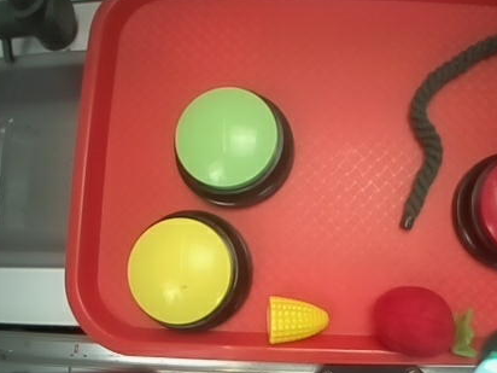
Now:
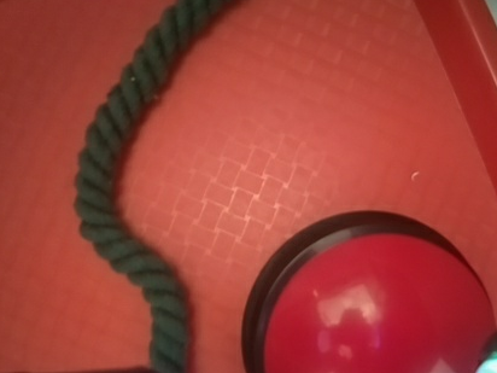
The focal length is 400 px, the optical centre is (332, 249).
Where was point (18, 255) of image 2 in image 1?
[370, 113]
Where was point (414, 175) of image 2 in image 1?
out of view
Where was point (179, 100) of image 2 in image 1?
[466, 81]
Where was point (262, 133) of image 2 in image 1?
[496, 109]
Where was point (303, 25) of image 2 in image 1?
out of view
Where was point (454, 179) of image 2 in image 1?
out of view
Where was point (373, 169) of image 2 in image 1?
out of view
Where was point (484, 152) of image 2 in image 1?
out of view
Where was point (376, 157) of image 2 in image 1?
out of view
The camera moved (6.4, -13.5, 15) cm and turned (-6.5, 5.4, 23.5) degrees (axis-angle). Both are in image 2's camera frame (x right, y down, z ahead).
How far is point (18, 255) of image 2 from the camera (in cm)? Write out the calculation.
Match in image 1: (370, 113)
Lens distortion: too large to triangulate
Depth by eye: about 13.5 cm
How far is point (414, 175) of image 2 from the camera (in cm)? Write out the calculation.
Match in image 1: out of view, so can't triangulate
Depth by eye: about 15.1 cm
